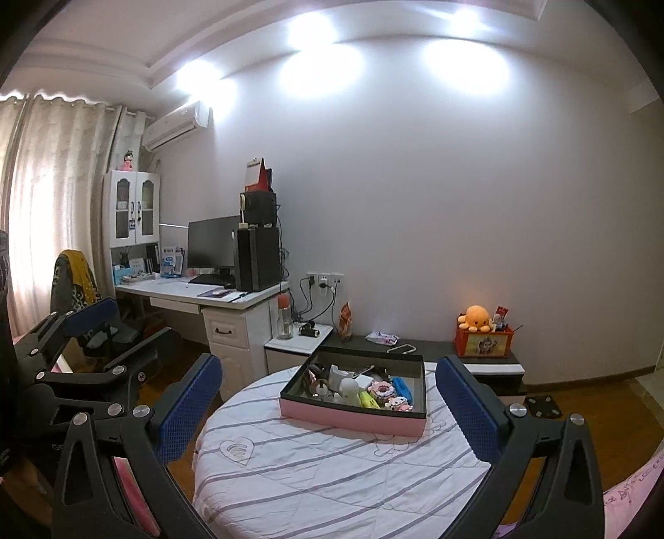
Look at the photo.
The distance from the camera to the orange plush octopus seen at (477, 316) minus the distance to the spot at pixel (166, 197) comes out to -80cm.
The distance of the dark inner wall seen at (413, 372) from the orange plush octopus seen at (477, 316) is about 85cm.
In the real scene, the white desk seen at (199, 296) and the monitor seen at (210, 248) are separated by 49cm, point to point.
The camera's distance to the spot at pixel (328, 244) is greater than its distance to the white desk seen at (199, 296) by 26cm.
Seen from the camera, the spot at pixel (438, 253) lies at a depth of 140cm.
